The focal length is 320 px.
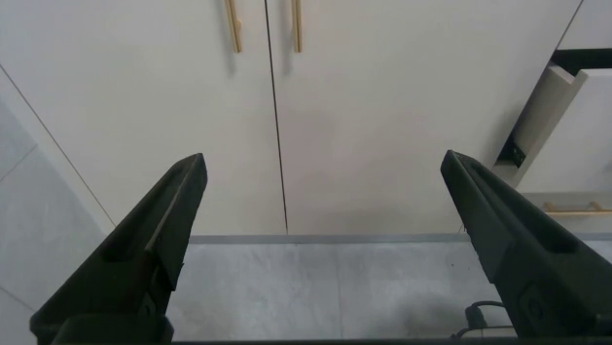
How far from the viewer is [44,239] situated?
0.510m

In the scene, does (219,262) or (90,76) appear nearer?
(90,76)

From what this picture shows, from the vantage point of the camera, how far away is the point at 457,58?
1.379ft

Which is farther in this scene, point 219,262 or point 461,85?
point 219,262

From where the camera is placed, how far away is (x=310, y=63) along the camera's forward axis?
42.2 centimetres

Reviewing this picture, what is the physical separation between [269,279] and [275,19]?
549 millimetres

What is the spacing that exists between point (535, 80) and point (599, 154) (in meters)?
0.223

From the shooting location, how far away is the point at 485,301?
665 millimetres

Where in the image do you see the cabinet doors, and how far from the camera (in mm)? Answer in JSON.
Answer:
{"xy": [274, 105], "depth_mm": 467}

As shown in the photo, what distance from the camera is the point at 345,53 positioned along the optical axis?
413mm

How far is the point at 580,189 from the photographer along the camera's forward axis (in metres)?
0.597

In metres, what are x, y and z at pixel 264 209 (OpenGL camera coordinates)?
(-0.082, -0.071, -0.623)

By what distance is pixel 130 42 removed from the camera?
0.401 meters

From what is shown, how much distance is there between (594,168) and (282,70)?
22.53 inches

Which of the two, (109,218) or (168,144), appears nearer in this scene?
(168,144)

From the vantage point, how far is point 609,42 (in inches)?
16.15

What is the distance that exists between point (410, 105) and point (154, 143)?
15.95 inches

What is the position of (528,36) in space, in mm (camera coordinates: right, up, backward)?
(282, 172, -402)
